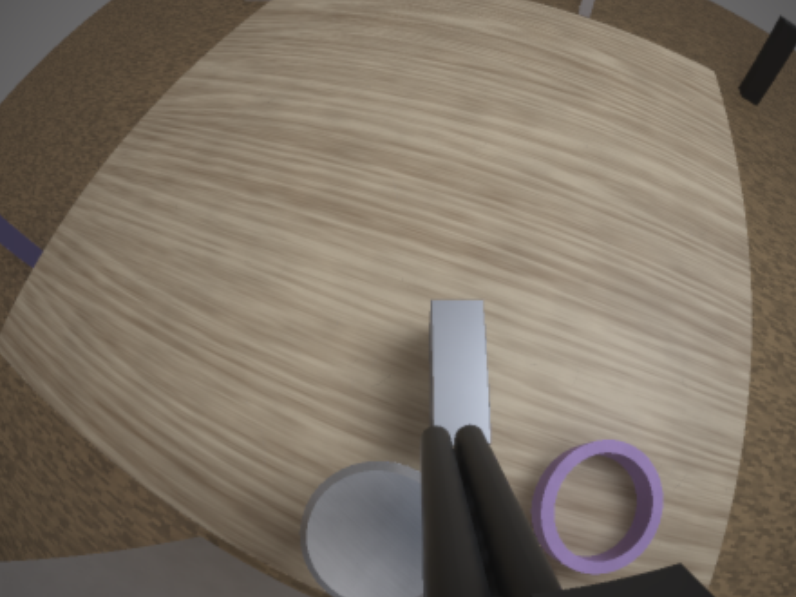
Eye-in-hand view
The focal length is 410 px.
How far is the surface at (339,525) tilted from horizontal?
0°
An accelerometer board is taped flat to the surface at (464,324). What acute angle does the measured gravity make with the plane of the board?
90°
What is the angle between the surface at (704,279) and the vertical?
90°
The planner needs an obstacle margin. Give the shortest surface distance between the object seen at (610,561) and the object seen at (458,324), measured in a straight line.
5.0 cm
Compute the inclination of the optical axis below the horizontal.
65°
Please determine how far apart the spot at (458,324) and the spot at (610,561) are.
19.3 cm
